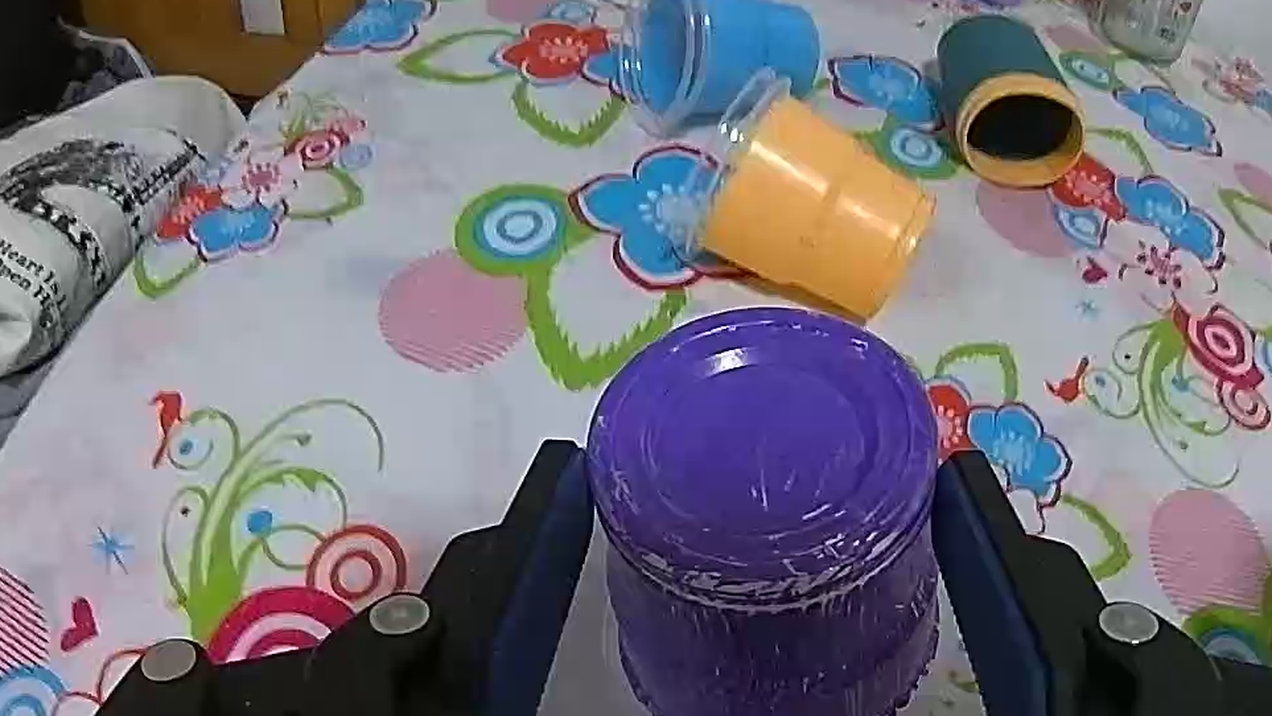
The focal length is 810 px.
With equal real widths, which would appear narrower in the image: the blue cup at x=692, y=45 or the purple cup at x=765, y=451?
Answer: the blue cup
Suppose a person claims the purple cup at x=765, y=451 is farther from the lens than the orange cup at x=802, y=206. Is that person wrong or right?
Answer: wrong
